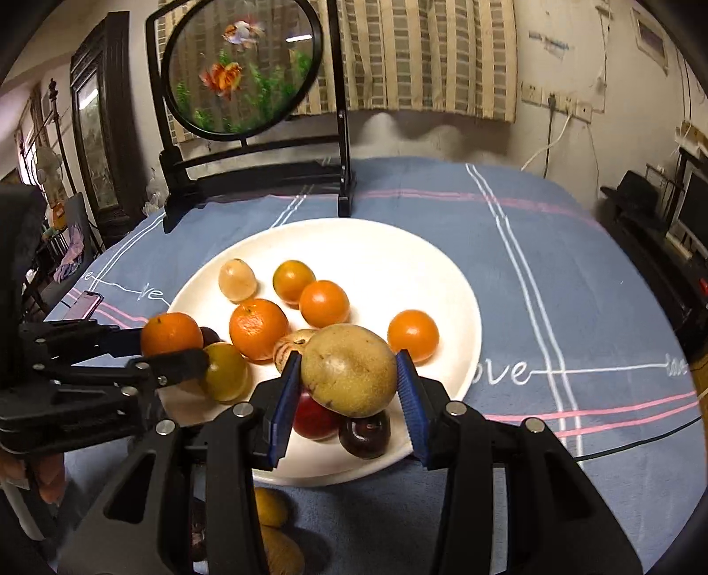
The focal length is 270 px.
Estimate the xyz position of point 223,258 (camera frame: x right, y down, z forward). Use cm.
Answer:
(-13.1, -3.1, 25.9)

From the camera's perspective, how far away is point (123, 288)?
289mm

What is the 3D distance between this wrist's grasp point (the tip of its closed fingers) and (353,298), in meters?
0.110

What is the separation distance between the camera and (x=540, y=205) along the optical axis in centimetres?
33.2

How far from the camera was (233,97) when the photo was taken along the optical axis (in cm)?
32.7

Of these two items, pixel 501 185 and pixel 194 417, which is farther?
pixel 501 185

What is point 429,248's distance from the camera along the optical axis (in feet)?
0.776

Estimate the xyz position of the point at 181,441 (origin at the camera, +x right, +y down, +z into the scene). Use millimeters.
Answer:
(-51, 46, 61)

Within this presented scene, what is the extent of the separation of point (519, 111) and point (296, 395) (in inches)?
43.72

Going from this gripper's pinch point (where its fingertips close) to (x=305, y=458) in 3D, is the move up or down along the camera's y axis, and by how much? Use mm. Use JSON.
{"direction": "down", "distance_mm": 62}

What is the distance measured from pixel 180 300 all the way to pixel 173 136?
1229mm

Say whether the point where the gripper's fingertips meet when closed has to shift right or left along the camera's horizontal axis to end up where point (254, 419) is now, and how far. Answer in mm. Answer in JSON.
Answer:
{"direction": "left", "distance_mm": 30}

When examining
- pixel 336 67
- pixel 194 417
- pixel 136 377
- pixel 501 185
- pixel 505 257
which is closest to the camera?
pixel 136 377

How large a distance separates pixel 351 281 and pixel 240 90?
1.180 ft

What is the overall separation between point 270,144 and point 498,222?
0.358m

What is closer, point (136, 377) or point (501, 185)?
point (136, 377)

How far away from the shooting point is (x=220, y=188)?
436 millimetres

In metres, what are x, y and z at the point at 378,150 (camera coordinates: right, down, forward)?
(0.108, -0.533, 0.950)

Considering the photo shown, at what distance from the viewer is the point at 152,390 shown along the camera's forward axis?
0.099m

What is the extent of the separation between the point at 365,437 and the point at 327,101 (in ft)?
3.006

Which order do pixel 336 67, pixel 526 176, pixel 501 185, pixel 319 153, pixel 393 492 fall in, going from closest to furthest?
pixel 393 492 < pixel 336 67 < pixel 501 185 < pixel 526 176 < pixel 319 153

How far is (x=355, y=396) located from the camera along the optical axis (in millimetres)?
98

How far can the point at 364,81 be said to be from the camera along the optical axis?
0.740 meters

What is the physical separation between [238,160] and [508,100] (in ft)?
3.624

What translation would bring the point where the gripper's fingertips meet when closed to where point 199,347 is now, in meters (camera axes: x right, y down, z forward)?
(-0.092, -0.001, 0.014)

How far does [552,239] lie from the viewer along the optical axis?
27.0cm
